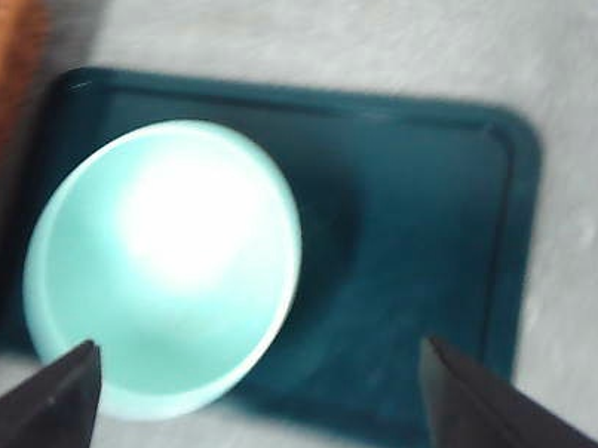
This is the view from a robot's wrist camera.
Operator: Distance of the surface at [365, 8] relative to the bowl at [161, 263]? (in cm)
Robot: 17.0 centimeters.
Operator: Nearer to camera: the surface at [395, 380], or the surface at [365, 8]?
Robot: The surface at [395, 380].
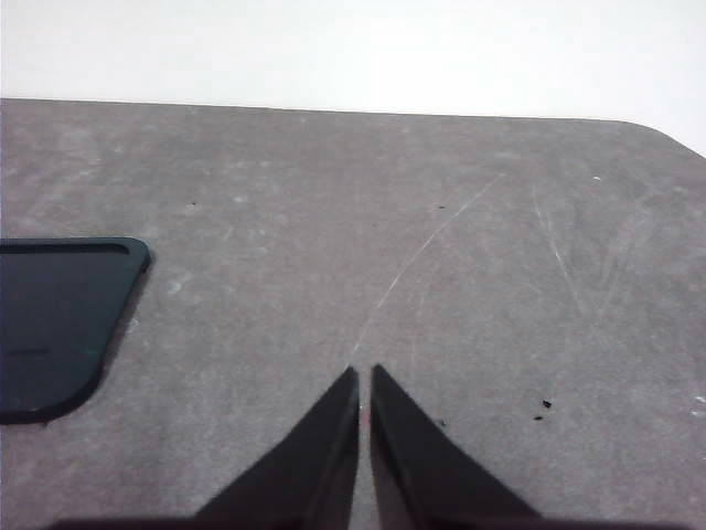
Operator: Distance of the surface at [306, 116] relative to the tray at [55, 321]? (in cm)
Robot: 45.5 centimeters.
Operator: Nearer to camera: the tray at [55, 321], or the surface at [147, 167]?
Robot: The tray at [55, 321].
